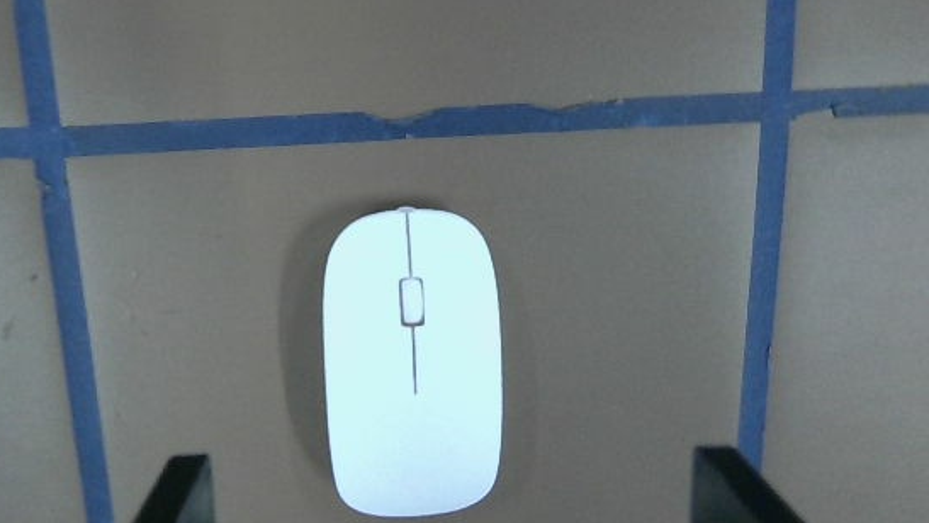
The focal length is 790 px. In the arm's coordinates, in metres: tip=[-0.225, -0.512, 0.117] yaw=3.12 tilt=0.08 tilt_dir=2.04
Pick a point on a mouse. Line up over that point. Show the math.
Mouse: at (410, 294)
Spot straight below the gripper: (416, 316)
Error right in the picture ≈ -0.001 m
Error up in the picture ≈ 0.006 m
Picture right, in the arm's axes = (cos(yaw), sin(yaw)) = (cos(3.12), sin(3.12)) = (-1.000, 0.022)
Picture up, in the arm's axes = (-sin(yaw), cos(yaw)) = (-0.022, -1.000)
Move = error right × picture right + error up × picture up = -0.001 × (-1.000, 0.022) + 0.006 × (-0.022, -1.000) = (0.001, -0.006) m
New position = tip + move = (-0.225, -0.512) + (0.001, -0.006) = (-0.224, -0.518) m
Distance to move = √(0.001² + (-0.006)²) = 0.006 m
Already lined up (within 0.02 m)? 0.006 < 0.02, so yes
